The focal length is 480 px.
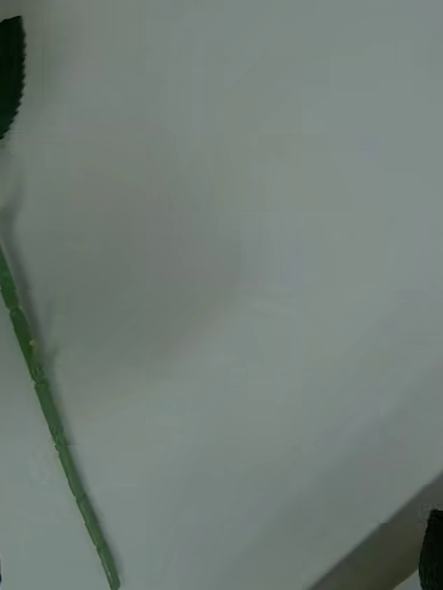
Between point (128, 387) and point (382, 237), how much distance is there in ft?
0.395

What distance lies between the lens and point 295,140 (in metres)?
0.174

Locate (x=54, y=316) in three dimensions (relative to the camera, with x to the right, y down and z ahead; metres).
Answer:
(-0.068, 0.009, 0.191)

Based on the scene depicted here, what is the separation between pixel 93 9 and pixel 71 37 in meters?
0.012

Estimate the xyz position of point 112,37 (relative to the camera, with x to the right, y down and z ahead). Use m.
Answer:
(-0.037, -0.088, 0.159)

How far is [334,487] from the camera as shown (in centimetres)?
22.7

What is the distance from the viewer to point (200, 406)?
209mm

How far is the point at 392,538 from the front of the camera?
239 mm

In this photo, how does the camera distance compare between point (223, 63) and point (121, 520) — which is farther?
point (121, 520)

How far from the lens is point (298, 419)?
213 millimetres

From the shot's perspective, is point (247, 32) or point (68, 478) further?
point (68, 478)

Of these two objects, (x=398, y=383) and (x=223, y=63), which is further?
(x=398, y=383)

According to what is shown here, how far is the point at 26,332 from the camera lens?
0.632 ft

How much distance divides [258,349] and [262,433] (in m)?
0.042

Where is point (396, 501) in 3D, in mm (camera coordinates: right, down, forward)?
(83, 99, 232)

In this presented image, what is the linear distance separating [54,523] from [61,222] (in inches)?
5.81

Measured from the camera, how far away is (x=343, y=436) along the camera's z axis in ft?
0.715

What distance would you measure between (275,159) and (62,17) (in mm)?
87

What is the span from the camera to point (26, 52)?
0.520 ft

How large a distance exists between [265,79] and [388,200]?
0.064 m

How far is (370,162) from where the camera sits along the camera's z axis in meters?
0.178
